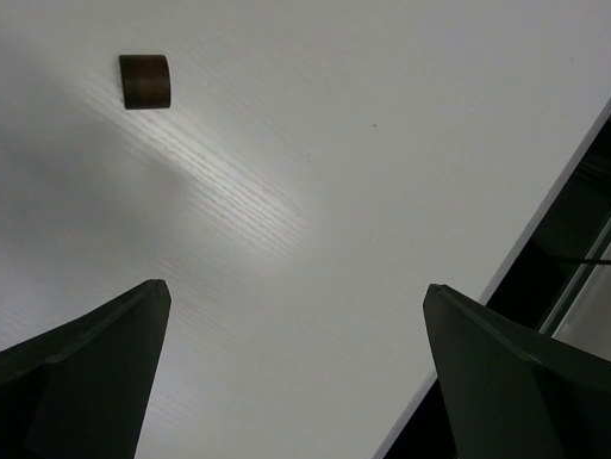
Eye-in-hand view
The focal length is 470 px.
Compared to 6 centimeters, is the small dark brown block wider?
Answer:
no
